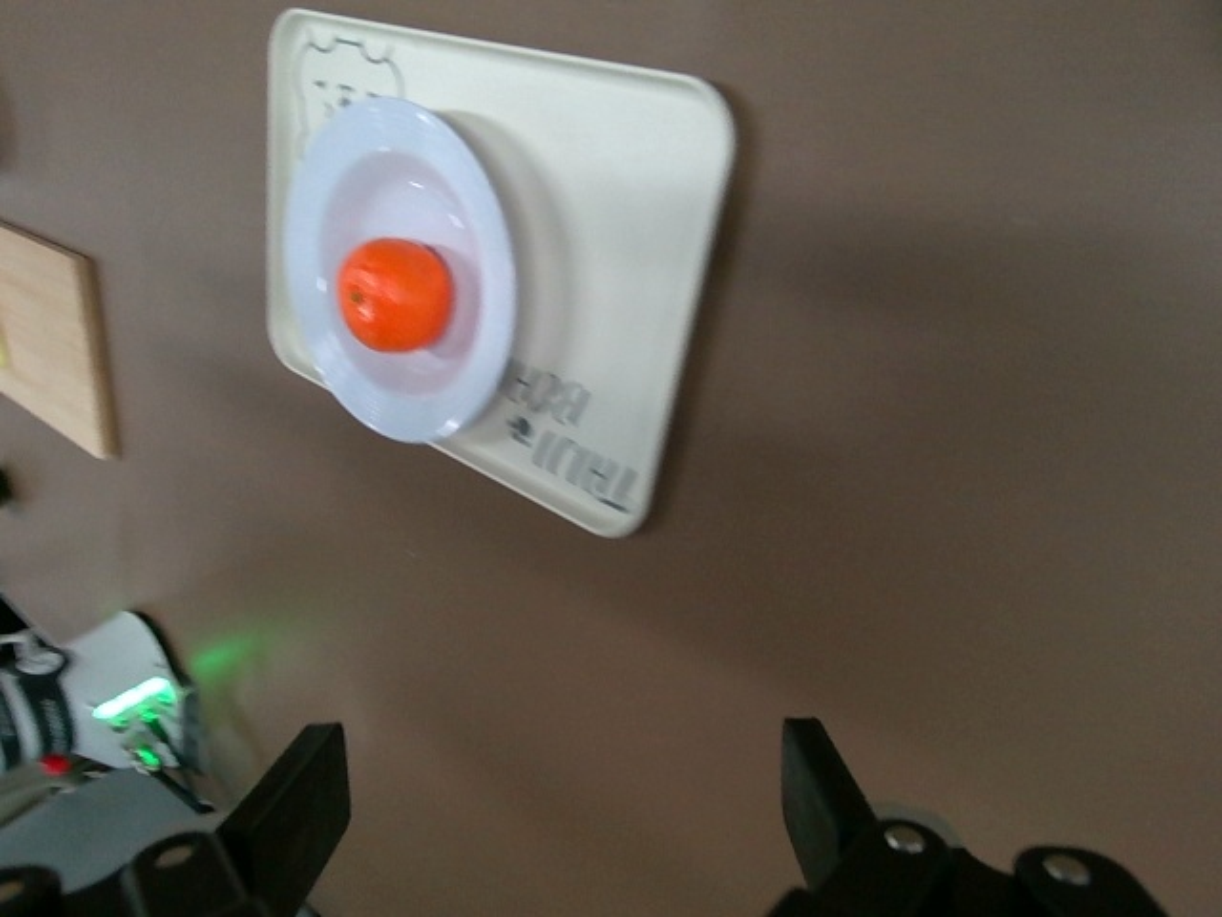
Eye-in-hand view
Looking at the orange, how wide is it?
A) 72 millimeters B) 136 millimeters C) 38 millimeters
A)
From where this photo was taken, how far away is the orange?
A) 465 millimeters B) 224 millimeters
A)
